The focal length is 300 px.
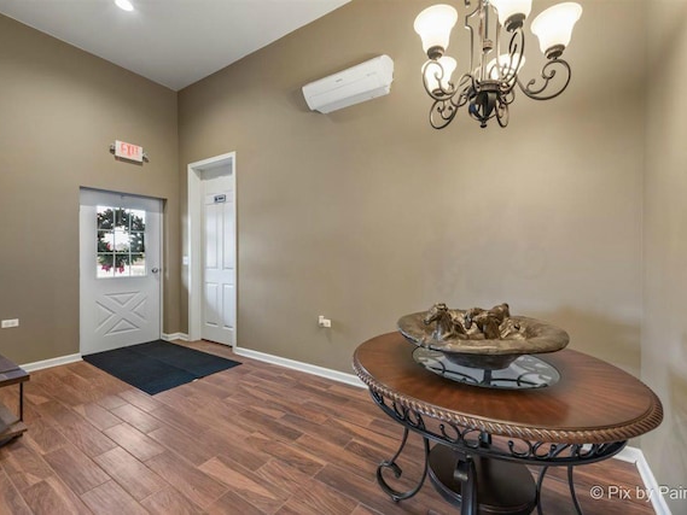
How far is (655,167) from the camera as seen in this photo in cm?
157

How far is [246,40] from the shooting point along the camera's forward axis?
3.23 metres

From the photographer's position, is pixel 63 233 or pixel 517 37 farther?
pixel 63 233

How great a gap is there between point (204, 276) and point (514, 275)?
3.71 m

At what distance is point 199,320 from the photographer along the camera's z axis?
413 cm

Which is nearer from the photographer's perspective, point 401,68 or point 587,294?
point 587,294

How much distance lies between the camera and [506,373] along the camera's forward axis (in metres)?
1.13

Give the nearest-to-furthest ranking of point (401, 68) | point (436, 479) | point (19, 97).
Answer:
point (436, 479)
point (401, 68)
point (19, 97)

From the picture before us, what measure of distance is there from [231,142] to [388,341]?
3194 mm

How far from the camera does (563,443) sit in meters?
0.76

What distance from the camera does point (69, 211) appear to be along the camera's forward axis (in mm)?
3283

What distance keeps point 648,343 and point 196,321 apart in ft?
14.5

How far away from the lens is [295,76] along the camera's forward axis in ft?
10.1

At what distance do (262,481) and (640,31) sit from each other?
3.22 meters

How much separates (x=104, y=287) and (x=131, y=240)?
0.65 meters

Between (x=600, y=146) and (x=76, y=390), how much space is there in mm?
4295

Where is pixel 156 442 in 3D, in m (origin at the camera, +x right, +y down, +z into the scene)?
(-1.18, 1.16, 1.90)

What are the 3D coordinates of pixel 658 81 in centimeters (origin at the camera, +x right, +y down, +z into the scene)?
(161, -90, 154)

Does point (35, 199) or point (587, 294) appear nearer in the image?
point (587, 294)

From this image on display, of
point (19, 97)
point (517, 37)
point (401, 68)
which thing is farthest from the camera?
point (19, 97)

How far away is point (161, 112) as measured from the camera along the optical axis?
13.4ft

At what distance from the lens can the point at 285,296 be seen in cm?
318

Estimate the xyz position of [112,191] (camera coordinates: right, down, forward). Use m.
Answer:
(-2.76, -0.79, 3.62)
